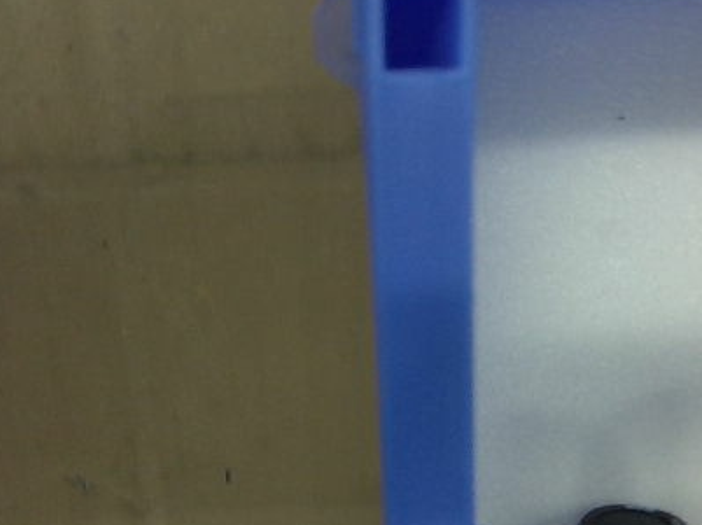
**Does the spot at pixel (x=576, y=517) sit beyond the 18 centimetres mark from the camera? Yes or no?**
Yes.

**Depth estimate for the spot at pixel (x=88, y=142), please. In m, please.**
Seen from the camera, the spot at pixel (x=88, y=142) lies at a depth of 0.301 metres.

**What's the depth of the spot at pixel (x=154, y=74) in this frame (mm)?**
The spot at pixel (x=154, y=74) is at a depth of 294 millimetres.

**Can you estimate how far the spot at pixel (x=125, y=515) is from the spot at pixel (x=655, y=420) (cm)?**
The distance separating the spot at pixel (x=655, y=420) and the spot at pixel (x=125, y=515) is roughly 22.4 centimetres.

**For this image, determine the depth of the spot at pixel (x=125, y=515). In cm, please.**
The depth of the spot at pixel (x=125, y=515) is 34.2 centimetres.

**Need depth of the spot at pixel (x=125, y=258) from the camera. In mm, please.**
In camera coordinates, the spot at pixel (x=125, y=258) has a depth of 312 millimetres.

